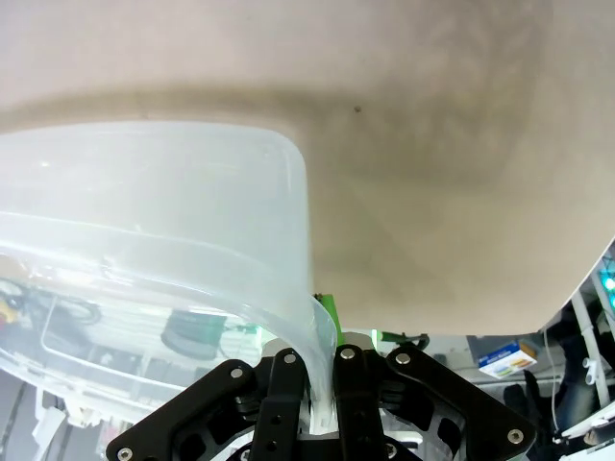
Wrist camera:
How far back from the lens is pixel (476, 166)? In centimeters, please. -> 14.8 centimeters.
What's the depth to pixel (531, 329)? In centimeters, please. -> 24.8 centimeters.
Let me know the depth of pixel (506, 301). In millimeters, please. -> 219 millimeters.
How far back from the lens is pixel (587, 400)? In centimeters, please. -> 105.4 centimeters.
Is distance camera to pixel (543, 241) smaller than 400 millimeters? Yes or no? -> Yes.
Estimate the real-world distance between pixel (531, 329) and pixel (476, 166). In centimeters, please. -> 18.7 centimeters.
